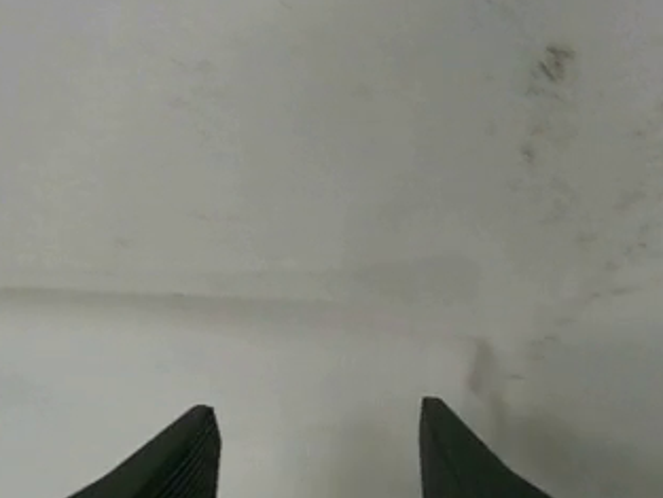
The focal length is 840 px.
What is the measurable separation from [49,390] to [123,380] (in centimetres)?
3.7

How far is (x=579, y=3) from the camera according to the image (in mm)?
172

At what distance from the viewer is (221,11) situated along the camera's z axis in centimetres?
22.4

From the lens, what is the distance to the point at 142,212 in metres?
0.244

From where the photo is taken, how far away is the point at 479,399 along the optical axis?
18.8cm

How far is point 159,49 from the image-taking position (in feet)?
0.779

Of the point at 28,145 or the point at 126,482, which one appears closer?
the point at 126,482

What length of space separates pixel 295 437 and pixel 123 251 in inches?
3.10

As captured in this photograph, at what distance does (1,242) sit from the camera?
0.930 feet

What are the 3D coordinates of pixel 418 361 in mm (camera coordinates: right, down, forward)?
(21, 27, 196)

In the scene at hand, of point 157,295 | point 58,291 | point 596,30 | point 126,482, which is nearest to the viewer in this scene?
point 126,482

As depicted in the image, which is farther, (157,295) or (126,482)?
(157,295)

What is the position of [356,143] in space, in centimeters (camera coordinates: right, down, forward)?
(0.6, -2.5, 20.3)

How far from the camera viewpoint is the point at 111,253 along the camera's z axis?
0.253 meters

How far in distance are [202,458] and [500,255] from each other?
85 mm

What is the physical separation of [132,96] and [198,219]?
4.3 cm

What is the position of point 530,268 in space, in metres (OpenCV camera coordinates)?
(0.043, 0.004, 0.180)

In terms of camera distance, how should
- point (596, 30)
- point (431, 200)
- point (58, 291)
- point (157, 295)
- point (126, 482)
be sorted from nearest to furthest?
1. point (126, 482)
2. point (596, 30)
3. point (431, 200)
4. point (157, 295)
5. point (58, 291)

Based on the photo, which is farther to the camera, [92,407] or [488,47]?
[92,407]

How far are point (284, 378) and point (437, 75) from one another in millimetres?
86

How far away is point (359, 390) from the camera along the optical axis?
206 mm

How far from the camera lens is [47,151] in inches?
10.52

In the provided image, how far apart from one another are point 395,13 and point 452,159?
0.037m
